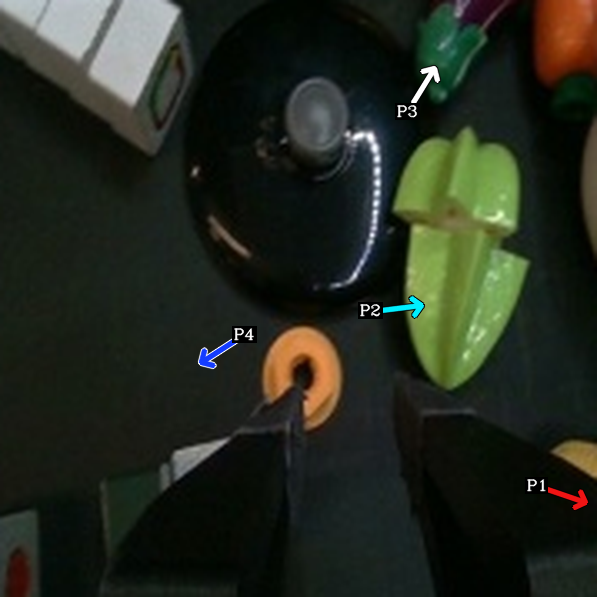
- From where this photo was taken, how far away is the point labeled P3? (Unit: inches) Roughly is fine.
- ~9 in
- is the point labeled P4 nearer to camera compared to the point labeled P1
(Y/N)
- N
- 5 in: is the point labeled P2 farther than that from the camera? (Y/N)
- Y
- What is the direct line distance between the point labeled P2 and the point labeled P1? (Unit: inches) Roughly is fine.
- ~5 in
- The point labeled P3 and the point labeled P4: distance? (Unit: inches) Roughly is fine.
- ~6 in
